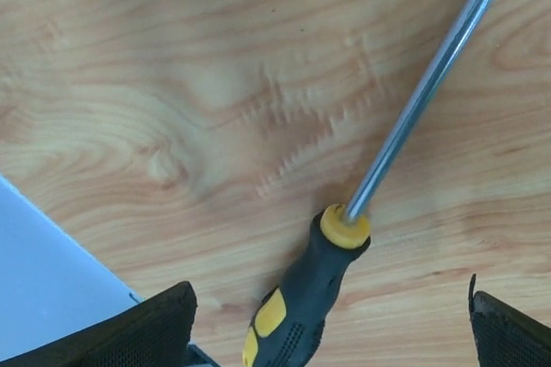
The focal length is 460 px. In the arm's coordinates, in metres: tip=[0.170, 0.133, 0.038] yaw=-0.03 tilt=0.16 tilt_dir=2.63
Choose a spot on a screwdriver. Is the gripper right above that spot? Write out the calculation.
Screwdriver: pixel (285, 330)
Going straight down, the gripper lands at: (334, 256)
Offset right in the image ≈ -0.018 m
Offset up in the image ≈ -0.040 m
Image right, in the arm's axes = (cos(yaw), sin(yaw)) = (cos(-0.03), sin(-0.03)) = (1.000, -0.030)
Image up, in the arm's axes = (-sin(yaw), cos(yaw)) = (0.030, 1.000)
Move = offset right * image right + offset up * image up = -0.018 * (1.000, -0.030) + (-0.040) * (0.030, 1.000) = (-0.019, -0.039) m
Goal = tip + move = (0.170, 0.133) + (-0.019, -0.039) = (0.151, 0.094) m
Length of the move = sqrt((-0.019)^2 + (-0.039)^2) = 0.043 m
Lined up (within 0.02 m)? 0.043 >= 0.02, so no
